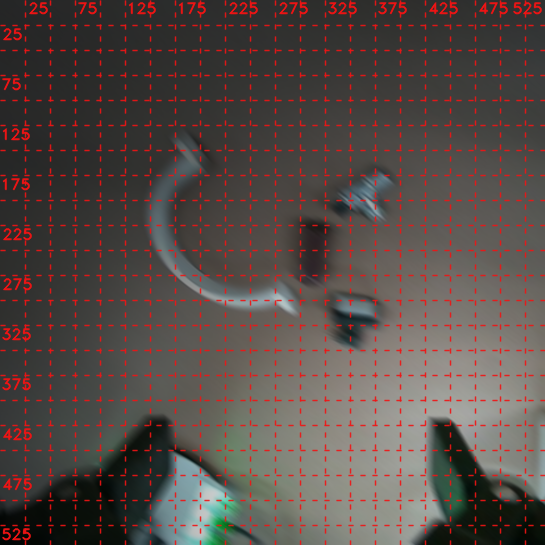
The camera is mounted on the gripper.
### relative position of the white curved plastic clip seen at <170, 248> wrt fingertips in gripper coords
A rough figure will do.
left by 6 inches, up by 3 inches, forward by 11 inches

